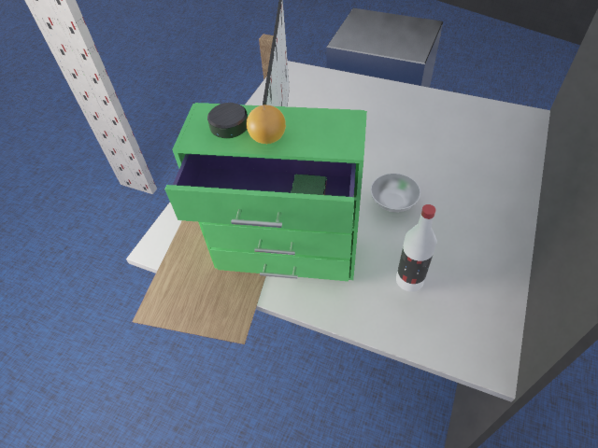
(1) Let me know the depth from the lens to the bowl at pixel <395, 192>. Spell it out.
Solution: Five feet
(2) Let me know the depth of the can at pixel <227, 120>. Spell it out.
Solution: Three feet
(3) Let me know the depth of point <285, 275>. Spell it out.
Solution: Four feet
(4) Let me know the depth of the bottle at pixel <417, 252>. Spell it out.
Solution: Four feet
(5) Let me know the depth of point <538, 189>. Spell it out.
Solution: Five feet
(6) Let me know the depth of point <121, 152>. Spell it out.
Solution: Eight feet
